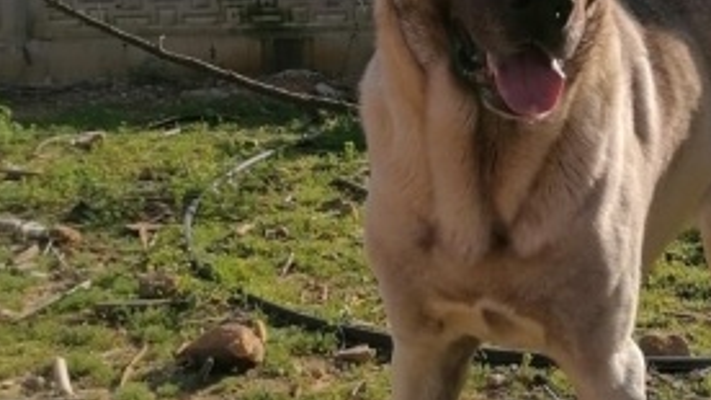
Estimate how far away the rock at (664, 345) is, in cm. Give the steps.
Opposite edges: (638, 344), (688, 343)
Real size ≈ 16.9 cm
Size in the image = √((688 − 638)² + (344 − 343)²) = 50 px
Focal length ≈ 1590 px
Distance = focal length × real size ÷ size in the image = 1590 × 16.9 ÷ 50 = 537.4 cm
